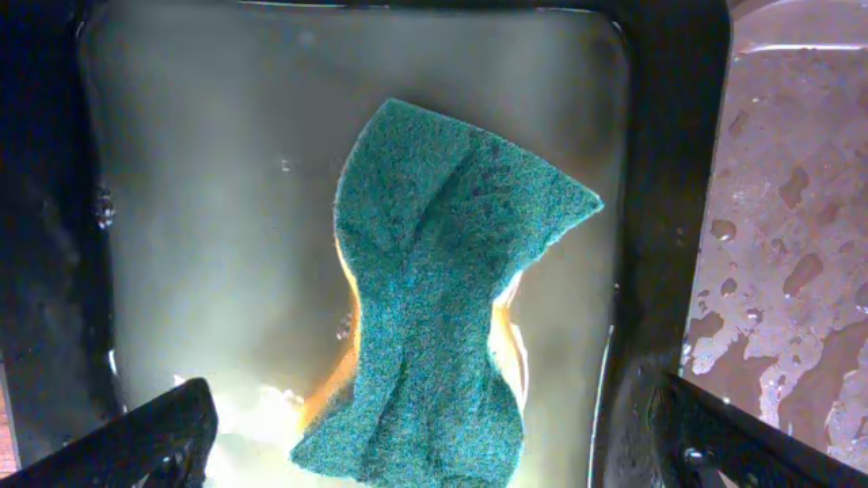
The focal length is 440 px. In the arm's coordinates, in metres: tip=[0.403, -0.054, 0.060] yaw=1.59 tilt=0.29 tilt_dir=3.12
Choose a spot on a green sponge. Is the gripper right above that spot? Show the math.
Green sponge: at (434, 298)
Spot straight below the gripper: (430, 340)
Error right in the image ≈ 0.000 m
Error up in the image ≈ 0.012 m
Image right, in the arm's axes = (cos(yaw), sin(yaw)) = (cos(1.59), sin(1.59)) = (-0.019, 1.000)
Image up, in the arm's axes = (-sin(yaw), cos(yaw)) = (-1.000, -0.019)
Move = error right · image right + error up · image up = 0.000 · (-0.019, 1.000) + 0.012 · (-1.000, -0.019) = (-0.012, 0.000) m
New position = tip + move = (0.403, -0.054) + (-0.012, 0.000) = (0.391, -0.054) m
Distance to move = √((-0.012)² + 0.000²) = 0.012 m
Lined up (within 0.02 m)? 0.012 < 0.02, so yes
